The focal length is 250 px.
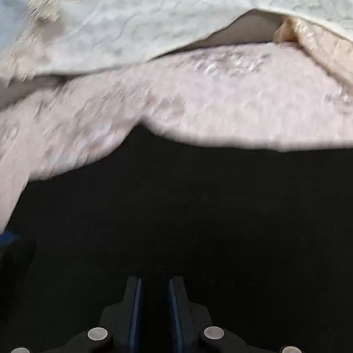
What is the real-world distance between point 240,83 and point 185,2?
240 millimetres

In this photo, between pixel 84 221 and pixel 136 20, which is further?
pixel 136 20

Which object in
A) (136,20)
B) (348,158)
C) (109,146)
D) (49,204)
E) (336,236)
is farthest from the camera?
(136,20)

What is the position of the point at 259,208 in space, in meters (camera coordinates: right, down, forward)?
(0.049, 0.018, 0.145)

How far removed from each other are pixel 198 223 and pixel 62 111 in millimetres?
360

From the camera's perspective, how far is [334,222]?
0.126m

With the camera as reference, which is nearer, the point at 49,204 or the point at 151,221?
the point at 151,221

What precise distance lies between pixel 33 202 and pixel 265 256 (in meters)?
0.194

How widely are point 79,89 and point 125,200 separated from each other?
389 mm

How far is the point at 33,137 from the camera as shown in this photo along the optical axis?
37.2 cm

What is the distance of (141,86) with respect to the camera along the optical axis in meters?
0.373

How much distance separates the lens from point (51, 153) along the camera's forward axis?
294 millimetres

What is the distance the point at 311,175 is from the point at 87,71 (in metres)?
0.523

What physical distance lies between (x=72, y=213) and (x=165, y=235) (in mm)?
78

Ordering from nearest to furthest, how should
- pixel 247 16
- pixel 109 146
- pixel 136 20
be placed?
pixel 109 146 < pixel 247 16 < pixel 136 20

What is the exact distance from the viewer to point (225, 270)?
12.4 centimetres

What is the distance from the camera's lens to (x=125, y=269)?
5.34 inches

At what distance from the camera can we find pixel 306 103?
244mm

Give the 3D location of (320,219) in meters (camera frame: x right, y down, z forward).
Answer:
(0.084, 0.021, 0.129)

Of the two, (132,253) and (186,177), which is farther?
(186,177)

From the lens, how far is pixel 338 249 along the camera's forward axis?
0.374 feet

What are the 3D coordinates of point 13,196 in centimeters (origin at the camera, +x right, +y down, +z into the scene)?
(-18.8, 1.7, 25.1)

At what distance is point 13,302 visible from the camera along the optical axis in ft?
0.432
